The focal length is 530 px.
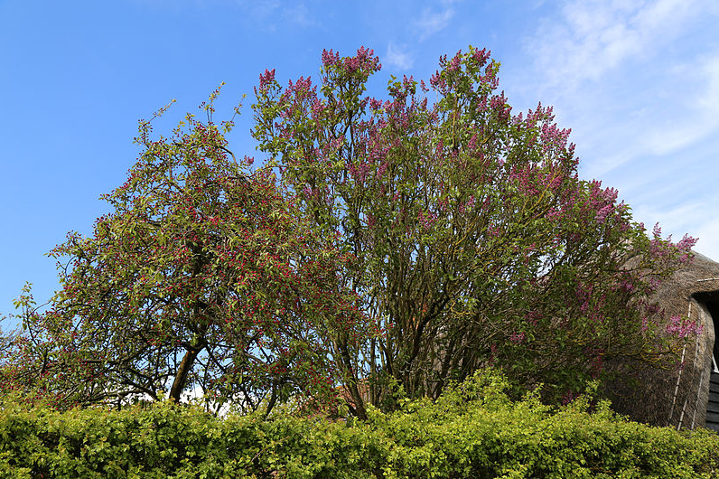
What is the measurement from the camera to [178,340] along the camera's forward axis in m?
7.19

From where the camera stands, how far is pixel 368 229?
9289 mm

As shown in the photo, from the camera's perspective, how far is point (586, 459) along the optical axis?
7.09 m

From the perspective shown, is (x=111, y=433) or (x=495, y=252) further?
(x=495, y=252)

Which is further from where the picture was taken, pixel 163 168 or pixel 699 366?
pixel 699 366

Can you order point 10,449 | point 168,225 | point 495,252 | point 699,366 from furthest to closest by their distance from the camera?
point 699,366
point 495,252
point 168,225
point 10,449

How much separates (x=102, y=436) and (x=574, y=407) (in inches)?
271

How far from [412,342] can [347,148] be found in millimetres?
3759

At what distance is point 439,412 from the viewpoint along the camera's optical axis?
6.77m

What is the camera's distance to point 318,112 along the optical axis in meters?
9.61

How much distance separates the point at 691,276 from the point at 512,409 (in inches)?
336

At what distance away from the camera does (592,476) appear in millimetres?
6909

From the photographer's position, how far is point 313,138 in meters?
9.73

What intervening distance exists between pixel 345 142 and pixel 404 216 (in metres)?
1.75

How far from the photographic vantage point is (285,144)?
379 inches

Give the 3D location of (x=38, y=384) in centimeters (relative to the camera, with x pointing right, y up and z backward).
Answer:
(-415, -187, -691)

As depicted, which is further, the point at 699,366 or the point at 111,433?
the point at 699,366

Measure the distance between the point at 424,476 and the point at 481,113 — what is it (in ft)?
20.2

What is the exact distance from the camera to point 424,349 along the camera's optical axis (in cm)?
969

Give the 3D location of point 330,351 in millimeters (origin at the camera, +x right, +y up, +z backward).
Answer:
(-461, -1750, -8385)

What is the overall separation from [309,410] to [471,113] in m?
5.69

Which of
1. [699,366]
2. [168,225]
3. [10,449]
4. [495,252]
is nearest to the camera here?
[10,449]

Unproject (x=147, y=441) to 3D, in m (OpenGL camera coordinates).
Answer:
(-1.82, -1.74, -4.60)
